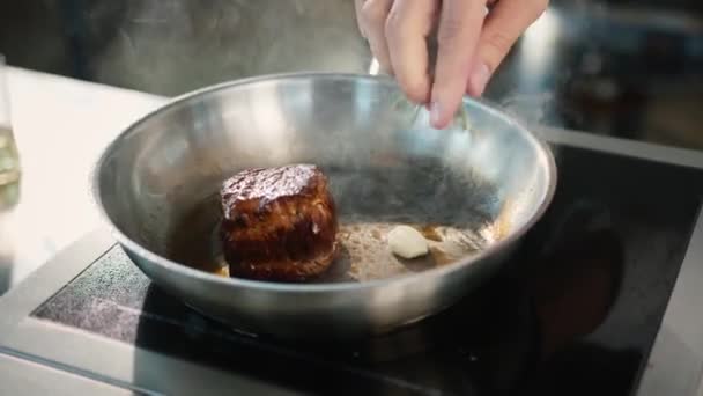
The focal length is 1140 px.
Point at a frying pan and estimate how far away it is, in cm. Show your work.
Location: (364, 188)
Edge pixels: (94, 195), (548, 202)
Size in the image = sqrt((548 - 94)^2 + (202 - 195)^2) = 454 px
Physical size ≈ 28.5 cm
Distance from the camera = focal length * physical size / size in the image = 1140 * 28.5 / 454 = 71.6 cm
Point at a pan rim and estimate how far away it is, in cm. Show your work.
Location: (316, 287)
Edge pixels: (94, 197), (552, 197)
Size in the image = 552 - 94 = 458 px
Physical size ≈ 23.0 cm
Distance from the camera = focal length * physical size / size in the image = 1140 * 23.0 / 458 = 57.2 cm
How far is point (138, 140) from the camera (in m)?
0.70
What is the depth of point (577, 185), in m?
0.74
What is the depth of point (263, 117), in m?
0.76
